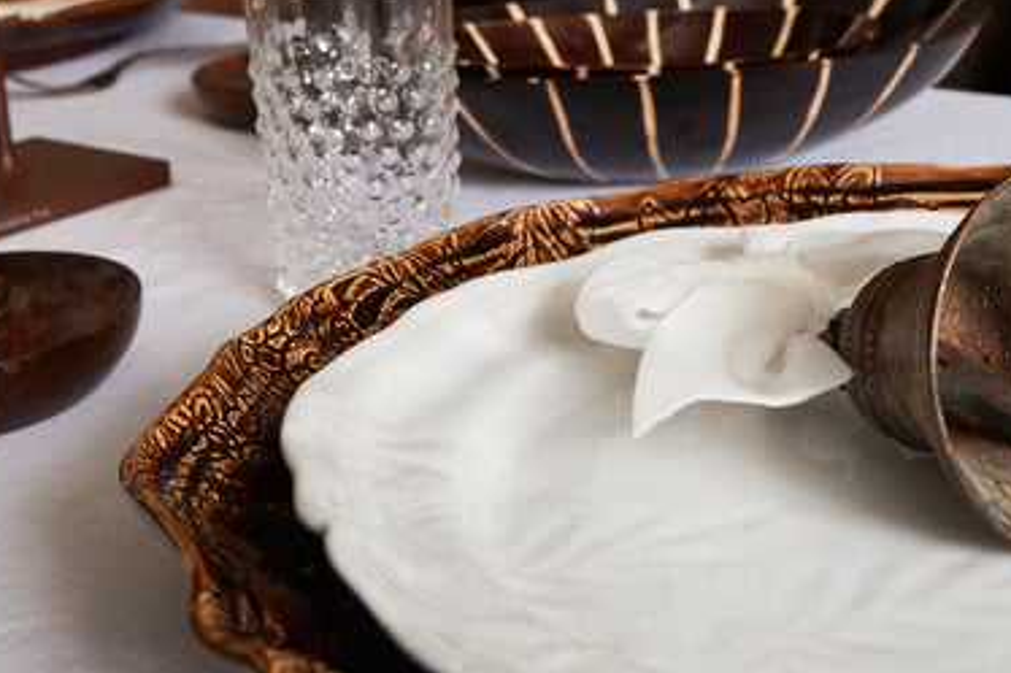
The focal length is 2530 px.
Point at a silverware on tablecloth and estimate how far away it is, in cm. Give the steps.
Pixel: (114, 68)
Opposite edges: (12, 82), (231, 47)
Size in the image = √((231 − 12)² + (82 − 47)²) = 222 px
Real size ≈ 11.3 cm
Depth = focal length × real size / size in the image = 2530 × 11.3 / 222 = 128.8 cm
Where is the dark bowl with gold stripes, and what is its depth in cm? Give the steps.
Pixel: (696, 77)
Opposite edges: (463, 104), (977, 33)
Size in the image = √((977 − 463)² + (104 − 33)²) = 519 px
Real size ≈ 20.1 cm
Depth = focal length × real size / size in the image = 2530 × 20.1 / 519 = 98.0 cm
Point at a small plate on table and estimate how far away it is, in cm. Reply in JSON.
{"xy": [93, 1], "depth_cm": 130.3}
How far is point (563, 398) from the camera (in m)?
0.755
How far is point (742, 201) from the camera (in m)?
0.847
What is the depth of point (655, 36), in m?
1.113
